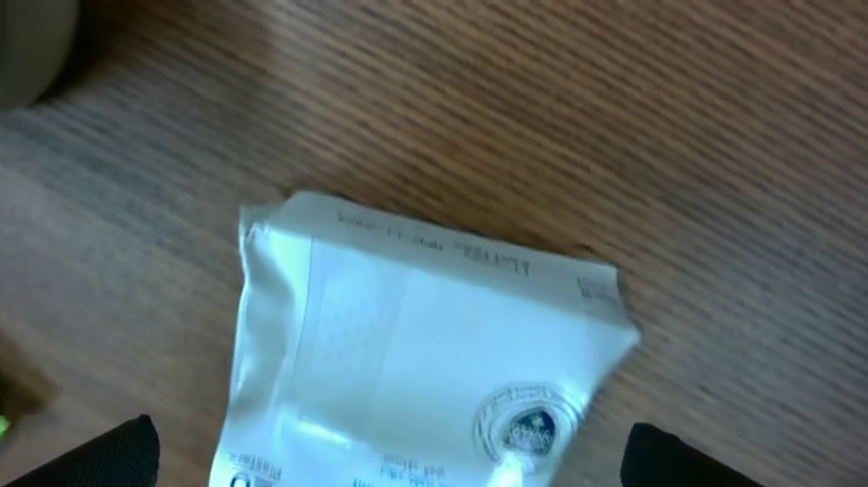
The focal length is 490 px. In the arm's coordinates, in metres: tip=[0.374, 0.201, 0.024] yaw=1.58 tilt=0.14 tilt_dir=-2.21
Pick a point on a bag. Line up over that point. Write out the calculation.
Bag: at (432, 338)
Going straight down, the gripper lands at: (394, 417)
Error right in the picture ~ 0.007 m
Error up in the picture ~ 0.018 m
Picture right, in the arm's axes = (cos(yaw), sin(yaw)) = (cos(1.58), sin(1.58)) = (-0.009, 1.000)
Picture up, in the arm's axes = (-sin(yaw), cos(yaw)) = (-1.000, -0.009)
Move = error right * picture right + error up * picture up = 0.007 * (-0.009, 1.000) + 0.018 * (-1.000, -0.009) = (-0.018, 0.007) m
Target = tip + move = (0.374, 0.201) + (-0.018, 0.007) = (0.356, 0.208) m
Length of the move = sqrt((-0.018)**2 + 0.007**2) = 0.019 m
Lined up to begin with (within 0.02 m)? 0.019 < 0.02, so yes
